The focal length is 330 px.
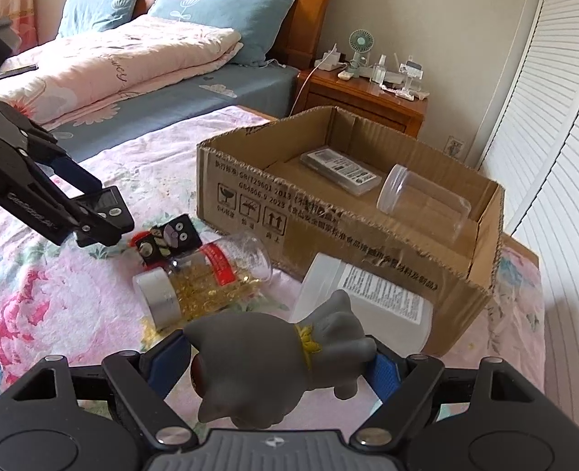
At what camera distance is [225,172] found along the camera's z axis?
26.4 centimetres

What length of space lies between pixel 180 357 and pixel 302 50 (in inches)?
55.29

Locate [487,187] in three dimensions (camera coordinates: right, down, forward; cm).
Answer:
(24.7, -6.3, 37.0)

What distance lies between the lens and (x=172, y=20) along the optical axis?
113.2 centimetres

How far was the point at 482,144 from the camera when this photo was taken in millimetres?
1323

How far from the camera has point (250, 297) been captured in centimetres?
25.4

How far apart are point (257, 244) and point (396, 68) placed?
1.363 meters

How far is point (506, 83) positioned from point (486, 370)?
5.055 ft

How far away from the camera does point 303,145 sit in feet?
1.384

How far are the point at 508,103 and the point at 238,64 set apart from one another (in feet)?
3.636

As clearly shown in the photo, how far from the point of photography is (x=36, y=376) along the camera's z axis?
63 mm

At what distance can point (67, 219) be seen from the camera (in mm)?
171

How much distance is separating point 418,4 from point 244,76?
2.749 feet

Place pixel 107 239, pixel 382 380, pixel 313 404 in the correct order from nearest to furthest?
pixel 382 380, pixel 313 404, pixel 107 239

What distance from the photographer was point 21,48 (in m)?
1.803

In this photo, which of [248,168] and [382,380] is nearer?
[382,380]

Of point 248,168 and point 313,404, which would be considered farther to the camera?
point 248,168

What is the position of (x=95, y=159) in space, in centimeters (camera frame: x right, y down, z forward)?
(-24.5, -10.2, 37.6)

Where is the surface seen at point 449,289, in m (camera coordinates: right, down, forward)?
(0.104, 0.033, 0.201)

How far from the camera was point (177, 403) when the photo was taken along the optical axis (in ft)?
0.583

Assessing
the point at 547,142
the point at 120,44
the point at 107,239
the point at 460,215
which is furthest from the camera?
the point at 120,44

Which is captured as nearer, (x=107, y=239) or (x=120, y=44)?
(x=107, y=239)

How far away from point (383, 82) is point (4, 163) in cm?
137.6
